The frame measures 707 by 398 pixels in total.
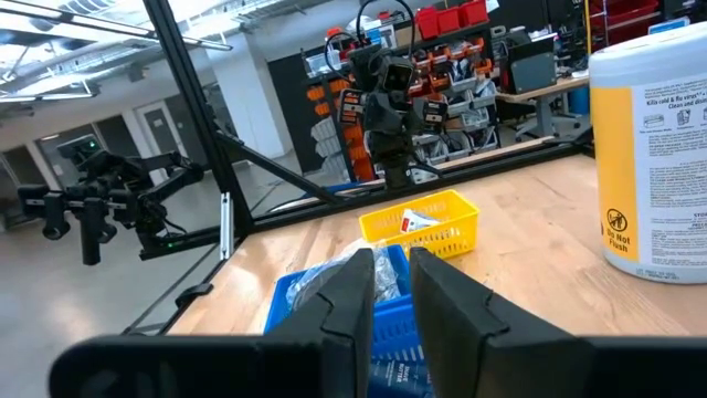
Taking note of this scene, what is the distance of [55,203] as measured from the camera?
0.644 metres

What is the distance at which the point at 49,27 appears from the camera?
3.861 m

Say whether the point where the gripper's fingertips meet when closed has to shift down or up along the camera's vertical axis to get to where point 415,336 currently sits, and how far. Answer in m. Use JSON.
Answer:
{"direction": "down", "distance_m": 0.100}

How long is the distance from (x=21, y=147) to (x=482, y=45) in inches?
215.47

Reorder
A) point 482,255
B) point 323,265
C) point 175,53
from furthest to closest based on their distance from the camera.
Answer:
point 175,53 > point 482,255 > point 323,265

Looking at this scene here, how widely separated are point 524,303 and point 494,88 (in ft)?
6.935

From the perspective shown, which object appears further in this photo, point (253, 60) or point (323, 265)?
point (253, 60)

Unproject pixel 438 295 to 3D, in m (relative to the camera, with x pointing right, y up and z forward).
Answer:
(0.018, -0.021, 0.078)

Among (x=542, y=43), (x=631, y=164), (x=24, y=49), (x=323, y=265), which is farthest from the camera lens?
(x=24, y=49)

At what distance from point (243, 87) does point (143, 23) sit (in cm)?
133.4

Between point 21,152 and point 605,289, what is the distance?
6.092 metres

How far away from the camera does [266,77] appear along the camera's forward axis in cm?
492.0

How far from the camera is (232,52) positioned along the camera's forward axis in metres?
4.845

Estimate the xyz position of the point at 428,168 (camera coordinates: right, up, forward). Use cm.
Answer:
(15.3, 7.0, 74.8)

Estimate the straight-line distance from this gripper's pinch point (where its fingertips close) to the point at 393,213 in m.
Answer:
0.438

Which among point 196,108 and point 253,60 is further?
point 253,60

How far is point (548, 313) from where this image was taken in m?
0.334

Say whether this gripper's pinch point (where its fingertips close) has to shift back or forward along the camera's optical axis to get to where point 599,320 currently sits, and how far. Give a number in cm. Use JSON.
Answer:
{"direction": "forward", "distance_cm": 20.1}

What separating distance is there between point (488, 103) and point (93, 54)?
4.946m

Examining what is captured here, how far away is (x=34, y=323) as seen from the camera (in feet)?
9.513

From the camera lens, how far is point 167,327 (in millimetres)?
512

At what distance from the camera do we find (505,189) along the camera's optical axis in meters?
0.640

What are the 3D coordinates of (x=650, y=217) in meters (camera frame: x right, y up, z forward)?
(0.260, -0.013, 0.311)

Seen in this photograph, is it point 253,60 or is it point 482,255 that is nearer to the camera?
point 482,255

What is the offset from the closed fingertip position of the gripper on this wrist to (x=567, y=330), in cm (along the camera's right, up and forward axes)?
(17.5, -9.3, 20.1)

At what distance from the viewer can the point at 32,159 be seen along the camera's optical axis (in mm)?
4496

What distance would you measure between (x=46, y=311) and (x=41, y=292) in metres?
0.708
